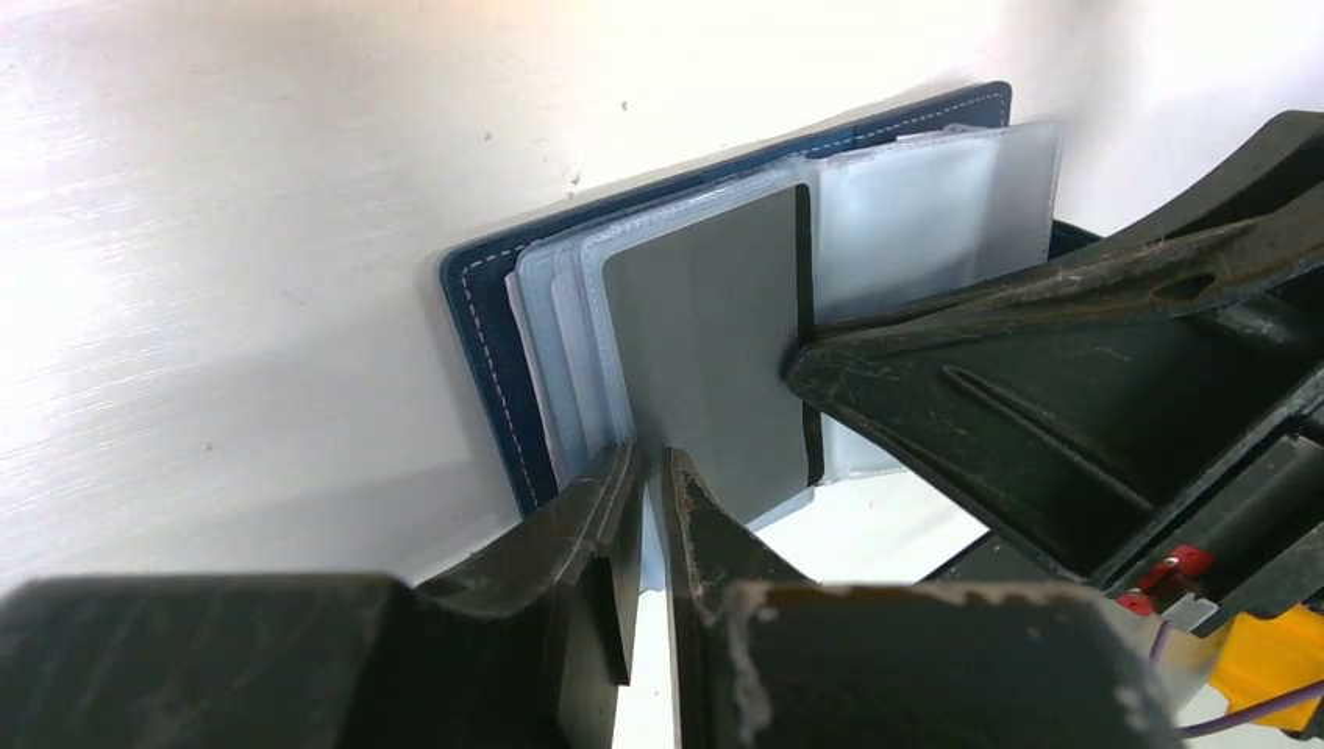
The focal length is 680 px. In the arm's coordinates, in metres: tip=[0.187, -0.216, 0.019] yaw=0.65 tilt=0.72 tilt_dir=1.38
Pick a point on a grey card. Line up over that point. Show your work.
Grey card: at (709, 289)
Where the gripper would land: (619, 431)
Error right in the image ~ 0.017 m
Error up in the image ~ 0.034 m
Image right, in the arm's axes = (cos(yaw), sin(yaw)) = (cos(0.65), sin(0.65)) = (0.796, 0.605)
Image up, in the arm's axes = (-sin(yaw), cos(yaw)) = (-0.605, 0.796)
Move = error right * image right + error up * image up = 0.017 * (0.796, 0.605) + 0.034 * (-0.605, 0.796) = (-0.007, 0.037) m
Goal = tip + move = (0.187, -0.216) + (-0.007, 0.037) = (0.180, -0.179) m
Length of the move = sqrt((-0.007)**2 + 0.037**2) = 0.038 m
Lined up to begin with (within 0.02 m)? 0.038 >= 0.02, so no
